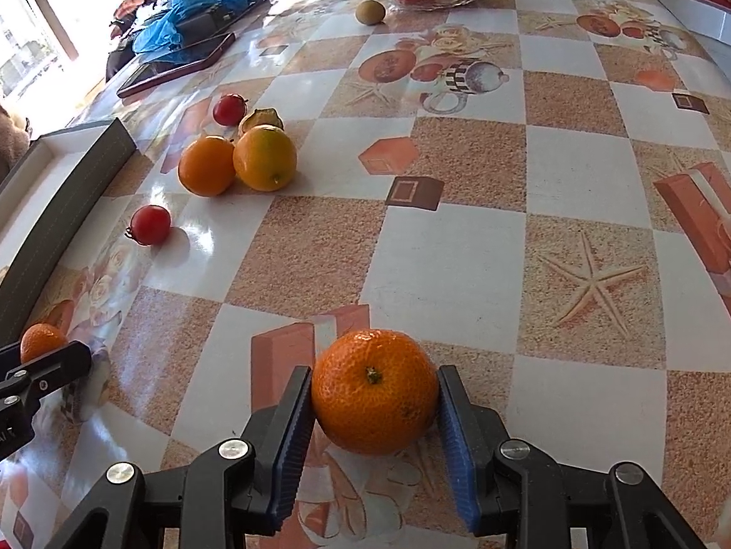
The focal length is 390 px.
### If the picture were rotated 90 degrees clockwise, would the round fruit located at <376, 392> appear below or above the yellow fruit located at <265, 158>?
below

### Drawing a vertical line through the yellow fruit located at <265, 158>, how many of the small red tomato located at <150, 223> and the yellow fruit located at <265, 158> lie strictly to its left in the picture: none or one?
one

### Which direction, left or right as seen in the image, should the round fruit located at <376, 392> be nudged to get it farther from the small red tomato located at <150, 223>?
right

